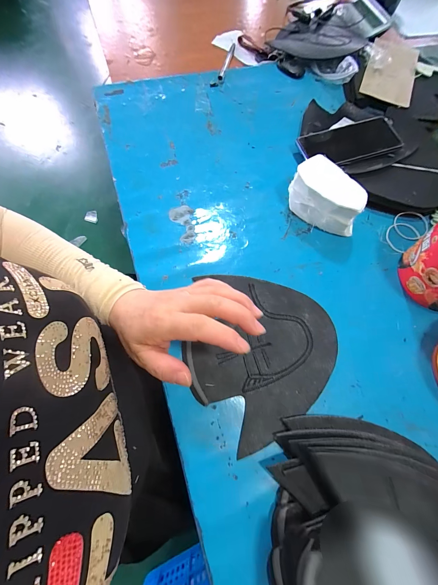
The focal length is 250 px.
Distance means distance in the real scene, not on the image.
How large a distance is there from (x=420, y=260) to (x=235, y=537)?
37.3 centimetres

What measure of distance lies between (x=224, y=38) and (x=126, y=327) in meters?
0.647

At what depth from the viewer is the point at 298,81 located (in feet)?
1.593

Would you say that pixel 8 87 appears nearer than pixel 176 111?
No

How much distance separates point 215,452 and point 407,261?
34.2 centimetres

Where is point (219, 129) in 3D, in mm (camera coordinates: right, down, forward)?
(2, -286, 439)

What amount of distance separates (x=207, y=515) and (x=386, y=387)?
9.75 inches

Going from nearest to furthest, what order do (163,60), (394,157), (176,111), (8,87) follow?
(394,157), (176,111), (163,60), (8,87)

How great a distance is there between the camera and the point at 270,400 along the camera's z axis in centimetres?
29.1

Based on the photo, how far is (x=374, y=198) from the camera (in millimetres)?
379

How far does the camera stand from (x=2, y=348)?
0.153 metres

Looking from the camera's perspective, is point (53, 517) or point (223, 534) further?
point (223, 534)

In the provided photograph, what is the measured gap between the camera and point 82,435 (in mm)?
164

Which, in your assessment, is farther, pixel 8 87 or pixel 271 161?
pixel 8 87

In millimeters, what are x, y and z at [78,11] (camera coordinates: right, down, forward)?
(-865, -1731, 1543)

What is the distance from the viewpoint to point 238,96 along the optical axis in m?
0.466

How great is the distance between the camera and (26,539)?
12.5cm

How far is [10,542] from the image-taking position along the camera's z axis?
0.120 meters

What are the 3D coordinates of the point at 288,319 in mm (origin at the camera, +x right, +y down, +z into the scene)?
(90, 35, 324)

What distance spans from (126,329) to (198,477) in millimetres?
174

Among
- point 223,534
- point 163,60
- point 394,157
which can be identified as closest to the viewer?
point 223,534

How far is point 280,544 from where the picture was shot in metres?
0.234

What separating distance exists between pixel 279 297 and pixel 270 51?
0.504m
